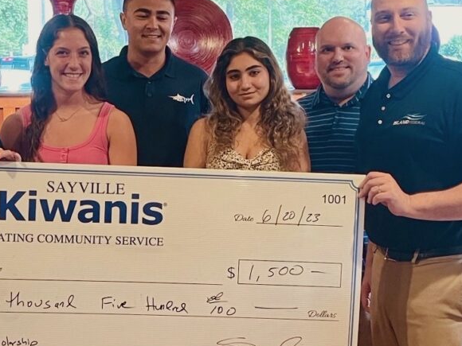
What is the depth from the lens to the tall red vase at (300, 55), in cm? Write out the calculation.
Edges: (301, 26), (303, 91)
True span across the line of sight: about 37.5 cm
Span in the image = sqrt((303 - 301)^2 + (91 - 26)^2) = 65 px
Focal length: about 740 px
Depth = focal length * true span / span in the image = 740 * 37.5 / 65 = 426.9 cm
